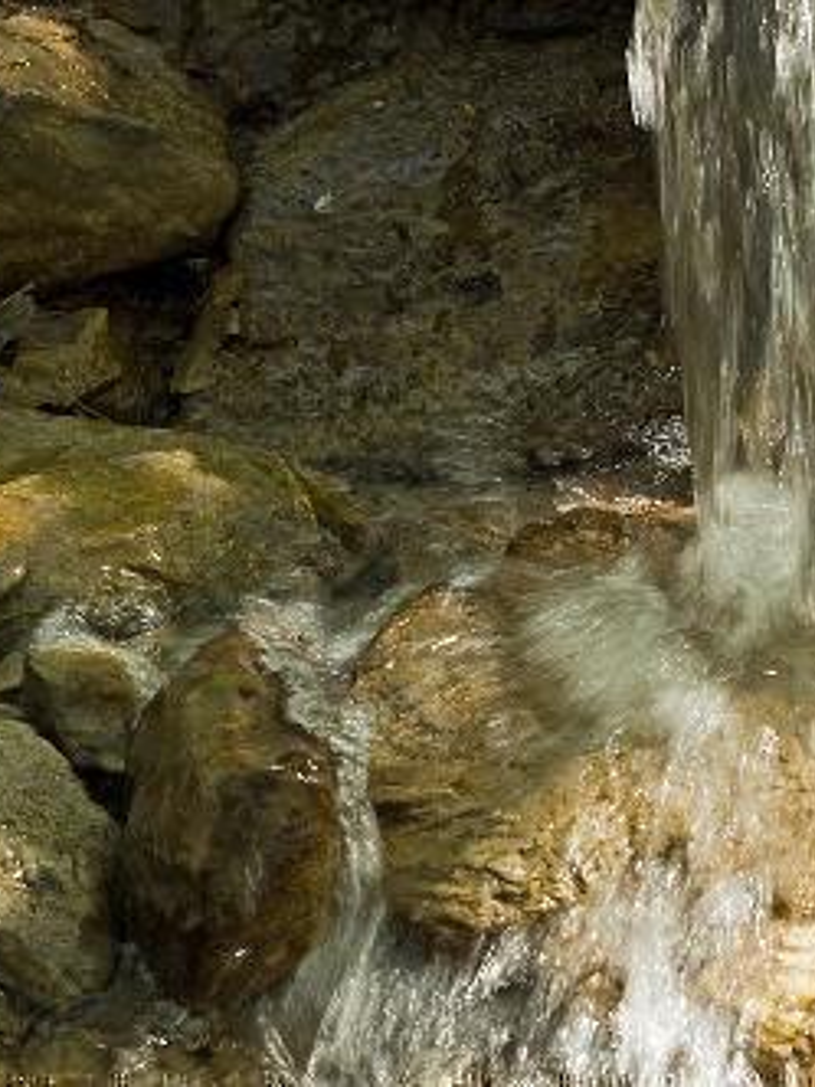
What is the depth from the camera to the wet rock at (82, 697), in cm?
365.2
